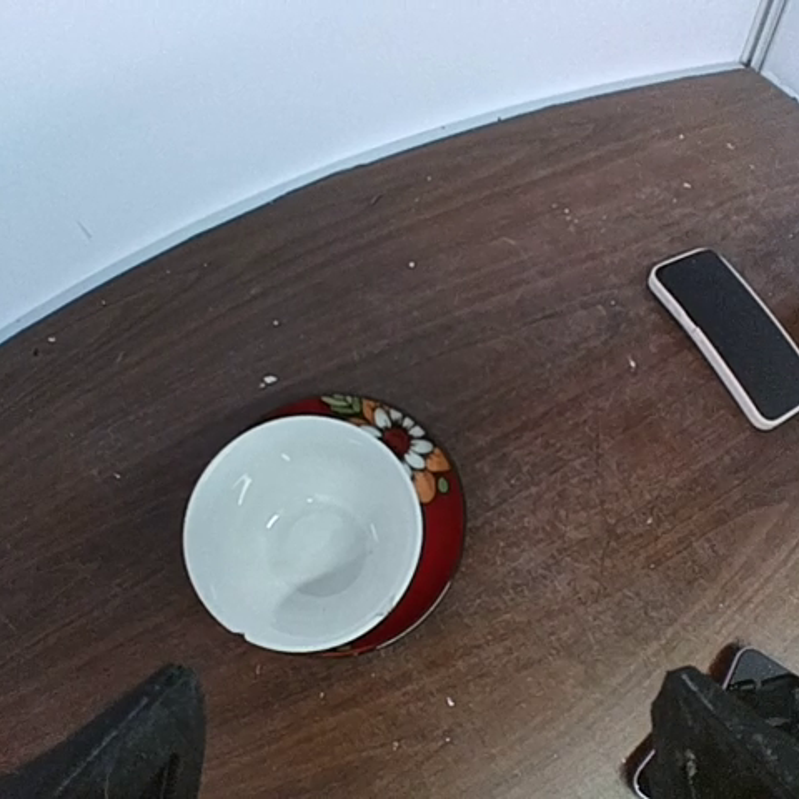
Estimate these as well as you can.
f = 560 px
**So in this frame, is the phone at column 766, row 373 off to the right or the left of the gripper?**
right

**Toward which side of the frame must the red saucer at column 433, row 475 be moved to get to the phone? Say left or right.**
right

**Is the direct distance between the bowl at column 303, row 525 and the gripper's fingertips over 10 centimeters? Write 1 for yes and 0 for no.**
1

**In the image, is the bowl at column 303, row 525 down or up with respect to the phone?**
down

